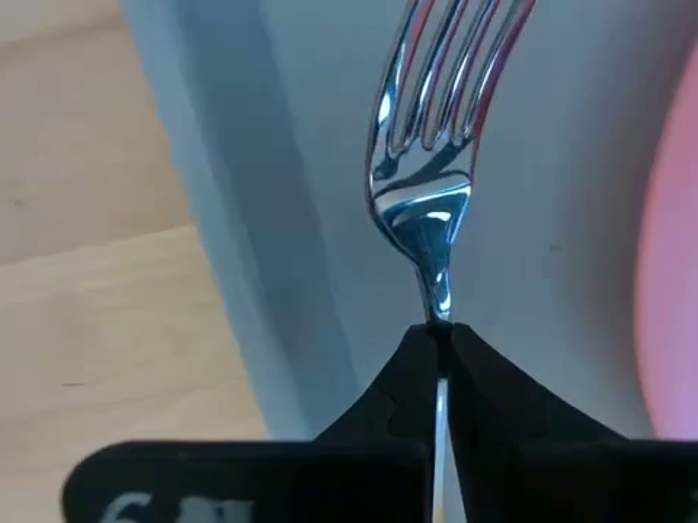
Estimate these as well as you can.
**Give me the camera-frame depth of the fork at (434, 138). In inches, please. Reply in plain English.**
Looking through the camera, the fork at (434, 138) is about 4 inches away.

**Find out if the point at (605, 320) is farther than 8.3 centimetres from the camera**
Yep.

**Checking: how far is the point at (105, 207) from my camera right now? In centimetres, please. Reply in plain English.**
The point at (105, 207) has a depth from the camera of 12 centimetres.

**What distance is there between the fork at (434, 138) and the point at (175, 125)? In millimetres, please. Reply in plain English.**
The fork at (434, 138) and the point at (175, 125) are 61 millimetres apart.

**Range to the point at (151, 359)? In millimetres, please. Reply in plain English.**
The distance between the lens and the point at (151, 359) is 136 millimetres.

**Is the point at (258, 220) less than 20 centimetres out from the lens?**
Yep.

